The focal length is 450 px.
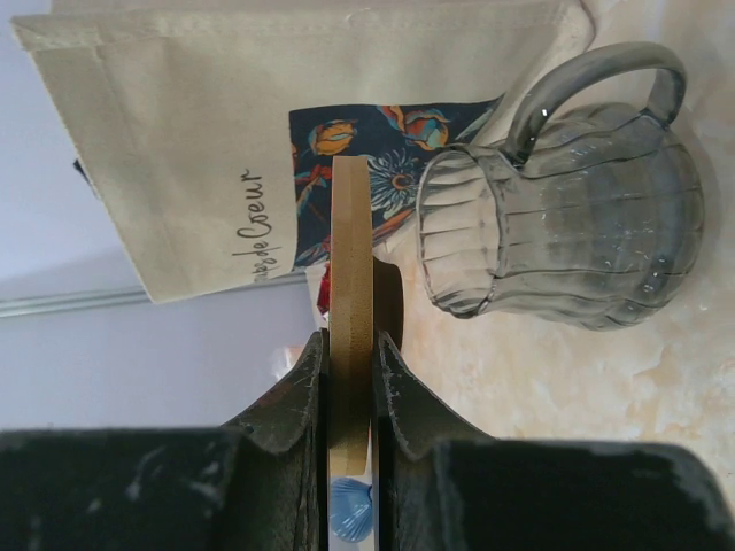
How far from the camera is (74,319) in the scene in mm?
956

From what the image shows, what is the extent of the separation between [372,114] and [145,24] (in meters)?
0.121

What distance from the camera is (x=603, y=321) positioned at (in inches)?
8.12

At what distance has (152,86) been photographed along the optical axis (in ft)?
0.639

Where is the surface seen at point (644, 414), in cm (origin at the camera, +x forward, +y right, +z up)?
(22.5, 14.0, -6.8)

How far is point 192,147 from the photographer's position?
0.731ft

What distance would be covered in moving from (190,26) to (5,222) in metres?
0.661

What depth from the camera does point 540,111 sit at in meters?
0.155

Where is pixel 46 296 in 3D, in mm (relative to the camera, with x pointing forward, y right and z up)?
(929, -670, -37)

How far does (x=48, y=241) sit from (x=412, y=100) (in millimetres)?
730

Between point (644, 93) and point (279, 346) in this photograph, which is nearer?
point (644, 93)

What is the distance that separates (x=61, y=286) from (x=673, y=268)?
103.4 centimetres

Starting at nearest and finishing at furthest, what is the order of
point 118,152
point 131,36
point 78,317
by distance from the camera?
point 131,36 → point 118,152 → point 78,317

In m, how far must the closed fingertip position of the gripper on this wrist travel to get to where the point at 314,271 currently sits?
0.833

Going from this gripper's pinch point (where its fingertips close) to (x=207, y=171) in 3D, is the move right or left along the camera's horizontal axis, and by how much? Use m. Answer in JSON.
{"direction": "left", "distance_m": 0.081}

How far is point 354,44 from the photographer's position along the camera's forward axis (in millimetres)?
214

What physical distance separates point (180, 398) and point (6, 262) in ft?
1.334

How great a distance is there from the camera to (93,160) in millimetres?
200

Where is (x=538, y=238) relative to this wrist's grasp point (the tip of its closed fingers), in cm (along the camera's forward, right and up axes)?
(2.3, 6.9, 3.6)

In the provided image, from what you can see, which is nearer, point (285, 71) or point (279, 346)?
point (285, 71)

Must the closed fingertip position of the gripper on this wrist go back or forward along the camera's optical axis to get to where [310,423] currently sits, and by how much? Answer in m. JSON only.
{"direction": "back", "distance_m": 0.071}

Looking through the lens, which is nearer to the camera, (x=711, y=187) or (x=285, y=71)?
(x=711, y=187)

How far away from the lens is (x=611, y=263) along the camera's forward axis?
179 millimetres

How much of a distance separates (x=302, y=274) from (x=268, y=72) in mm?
902

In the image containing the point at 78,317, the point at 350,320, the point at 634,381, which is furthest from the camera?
the point at 78,317

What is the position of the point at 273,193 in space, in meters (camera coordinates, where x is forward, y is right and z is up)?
(0.271, -0.056, 0.052)

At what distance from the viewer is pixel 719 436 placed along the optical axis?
7.50 inches
